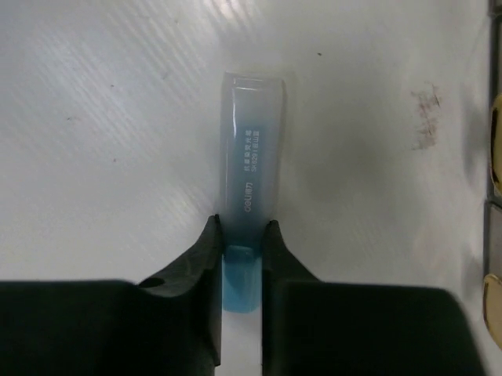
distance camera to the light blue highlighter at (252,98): 11.8 centimetres
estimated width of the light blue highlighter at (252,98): 2.4 centimetres
